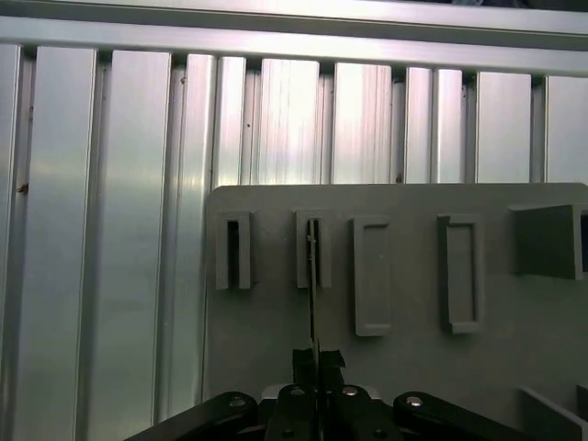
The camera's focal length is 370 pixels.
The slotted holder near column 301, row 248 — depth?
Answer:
It's about 6.9 inches away.
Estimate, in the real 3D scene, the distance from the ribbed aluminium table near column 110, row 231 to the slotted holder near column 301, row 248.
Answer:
Just about 4.0 inches.
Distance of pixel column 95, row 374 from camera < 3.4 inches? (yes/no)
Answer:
No
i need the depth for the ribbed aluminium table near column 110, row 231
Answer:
Somewhere near 7.5 inches.
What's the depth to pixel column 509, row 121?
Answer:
Its depth is about 7.9 inches.
